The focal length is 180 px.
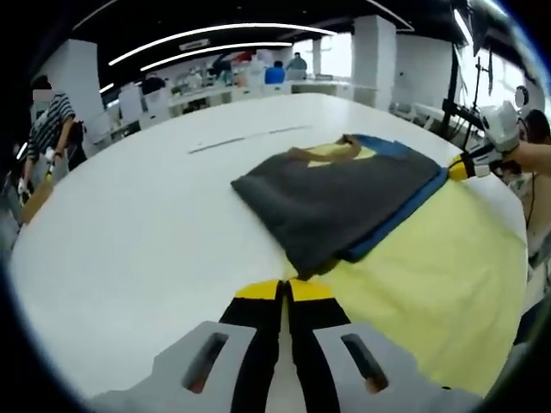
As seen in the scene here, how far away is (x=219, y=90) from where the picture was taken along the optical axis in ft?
6.50

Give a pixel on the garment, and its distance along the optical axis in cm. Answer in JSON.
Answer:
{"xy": [344, 202], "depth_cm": 18.5}

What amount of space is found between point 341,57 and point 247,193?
5.50 meters

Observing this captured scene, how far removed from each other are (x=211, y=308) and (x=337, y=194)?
16.5 centimetres

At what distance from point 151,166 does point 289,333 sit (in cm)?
38.4

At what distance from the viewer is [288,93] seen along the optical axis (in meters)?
2.17

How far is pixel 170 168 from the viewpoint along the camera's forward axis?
0.945 feet

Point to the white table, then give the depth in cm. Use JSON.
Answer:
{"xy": [129, 232], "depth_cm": 16.7}

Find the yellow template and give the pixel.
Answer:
[430, 292]

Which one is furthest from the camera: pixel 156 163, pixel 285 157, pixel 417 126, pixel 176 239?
pixel 417 126

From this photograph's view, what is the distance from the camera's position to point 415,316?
0.09 m

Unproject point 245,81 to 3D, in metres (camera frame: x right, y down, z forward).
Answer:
(-0.479, -1.568, 1.945)

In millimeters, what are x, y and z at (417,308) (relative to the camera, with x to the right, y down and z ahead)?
(102, 80, 93)

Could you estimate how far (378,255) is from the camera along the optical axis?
0.14 meters

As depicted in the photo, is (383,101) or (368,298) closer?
(368,298)

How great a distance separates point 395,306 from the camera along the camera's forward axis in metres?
0.10

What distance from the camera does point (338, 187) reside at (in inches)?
8.19

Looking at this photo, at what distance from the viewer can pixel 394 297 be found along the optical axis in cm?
10.5

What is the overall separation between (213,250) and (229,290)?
0.04 m

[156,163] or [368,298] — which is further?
[156,163]
